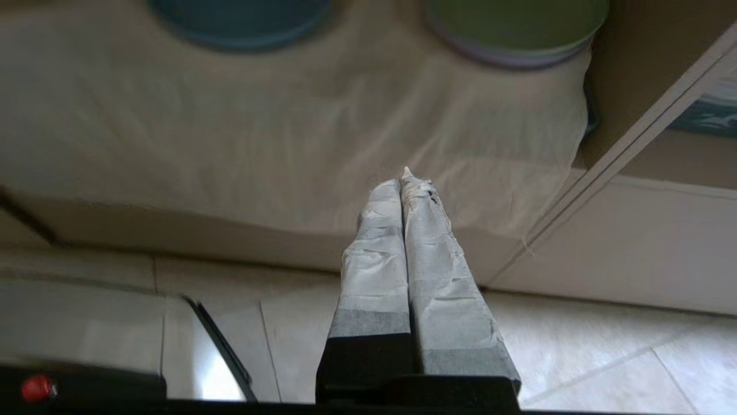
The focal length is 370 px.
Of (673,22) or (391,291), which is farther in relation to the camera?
(673,22)

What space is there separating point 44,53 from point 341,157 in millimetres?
305

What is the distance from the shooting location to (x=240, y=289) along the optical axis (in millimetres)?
724

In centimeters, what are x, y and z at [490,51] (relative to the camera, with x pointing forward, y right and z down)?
(35.7, 11.5, -15.2)

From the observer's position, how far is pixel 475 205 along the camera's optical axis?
465mm

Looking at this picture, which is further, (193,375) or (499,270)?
(499,270)

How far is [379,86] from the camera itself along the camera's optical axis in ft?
1.243

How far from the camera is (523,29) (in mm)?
389

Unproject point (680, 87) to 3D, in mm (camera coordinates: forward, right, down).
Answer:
(324, 273, -107)

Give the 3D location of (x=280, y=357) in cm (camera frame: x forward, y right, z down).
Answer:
(66.7, -16.3, 26.7)

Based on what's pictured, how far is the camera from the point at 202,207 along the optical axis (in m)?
0.507

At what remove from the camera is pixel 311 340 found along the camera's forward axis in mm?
689

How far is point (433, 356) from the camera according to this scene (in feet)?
0.230

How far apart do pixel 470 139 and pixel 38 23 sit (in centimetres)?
44.9

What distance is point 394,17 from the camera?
0.403m

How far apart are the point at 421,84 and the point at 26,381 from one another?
53.0cm

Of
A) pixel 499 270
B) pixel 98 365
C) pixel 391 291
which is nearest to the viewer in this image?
pixel 391 291

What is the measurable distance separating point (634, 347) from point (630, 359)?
28mm

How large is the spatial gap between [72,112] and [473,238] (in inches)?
20.68

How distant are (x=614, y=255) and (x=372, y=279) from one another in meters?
0.634

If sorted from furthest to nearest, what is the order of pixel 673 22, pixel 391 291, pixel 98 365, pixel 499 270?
pixel 499 270, pixel 98 365, pixel 673 22, pixel 391 291

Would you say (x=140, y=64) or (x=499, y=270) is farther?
(x=499, y=270)

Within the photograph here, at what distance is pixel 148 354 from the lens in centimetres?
42.7
